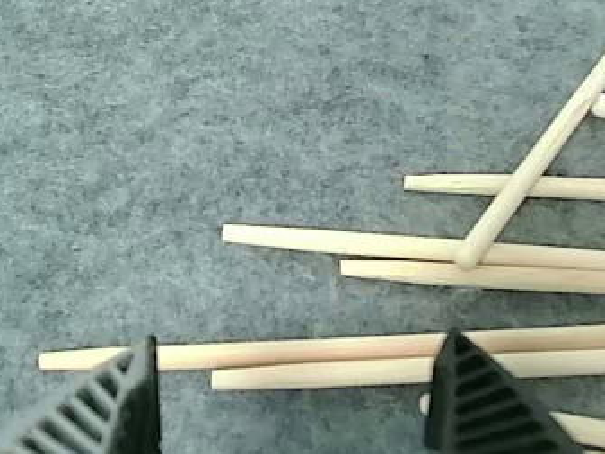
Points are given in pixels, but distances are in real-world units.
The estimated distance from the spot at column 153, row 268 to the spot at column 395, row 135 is 7.3 centimeters.
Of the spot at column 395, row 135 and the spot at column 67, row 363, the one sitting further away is the spot at column 395, row 135.
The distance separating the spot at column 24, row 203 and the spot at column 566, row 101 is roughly 14.7 centimeters.
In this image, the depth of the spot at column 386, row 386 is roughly 18.7 centimeters.
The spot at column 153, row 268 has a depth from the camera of 20.0 centimeters.
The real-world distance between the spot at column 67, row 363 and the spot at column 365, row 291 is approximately 7.3 centimeters.
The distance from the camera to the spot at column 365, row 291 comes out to 19.7 centimeters.
